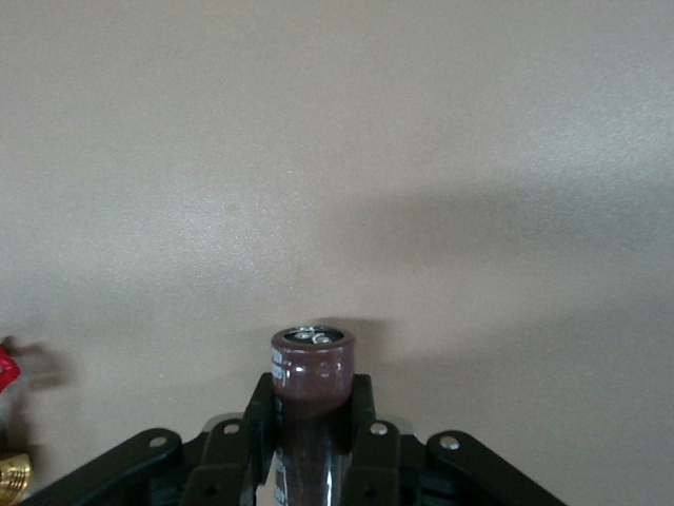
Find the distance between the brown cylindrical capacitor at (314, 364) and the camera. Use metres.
0.133 metres.

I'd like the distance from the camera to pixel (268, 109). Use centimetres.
16.9 centimetres.

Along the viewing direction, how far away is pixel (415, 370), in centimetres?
17.1 centimetres.

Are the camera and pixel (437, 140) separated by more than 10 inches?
No.

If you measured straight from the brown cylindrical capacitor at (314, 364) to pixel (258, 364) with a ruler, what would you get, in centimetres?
5.4 centimetres.

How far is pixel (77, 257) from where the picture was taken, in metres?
0.184 metres.

